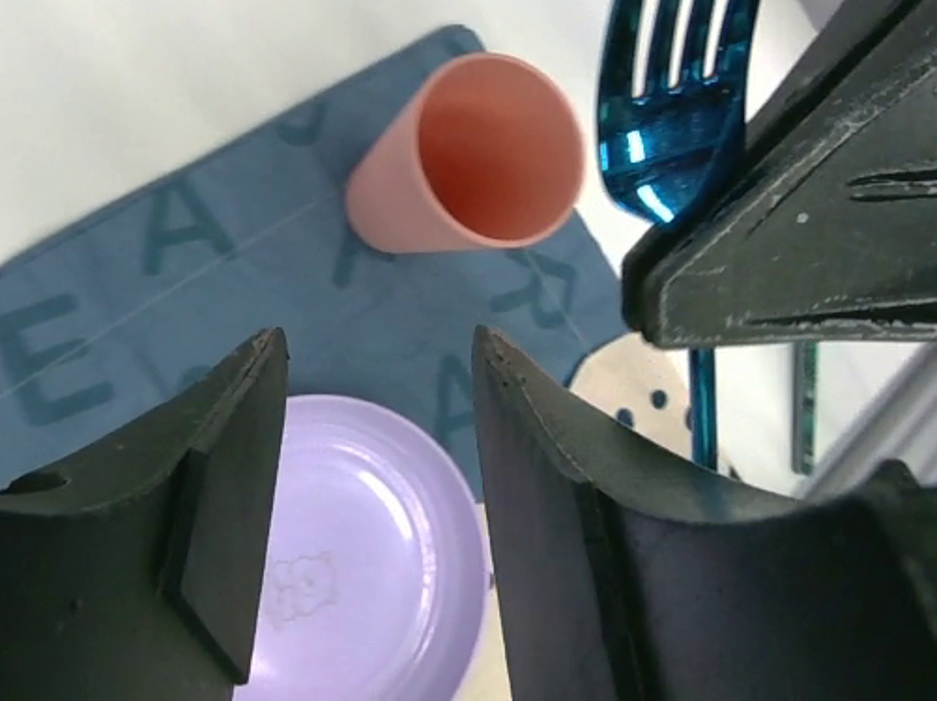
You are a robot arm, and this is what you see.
The blue fork at <668, 135> doesn't move. Which way, right or left, does the lilac plate at <373, 602> need to travel in the image to reach it? Answer: right
Would the gripper's fingertips stop short of the lilac plate at <373, 602> on a forward move of 17 millimeters? Answer: yes
To end up at the blue fork at <668, 135>, does the lilac plate at <373, 602> have to move farther from the camera or closer to it? Answer: closer
Which direction in the image, down or up, should the blue fork at <668, 135> be moved toward the lilac plate at <373, 602>? Answer: down
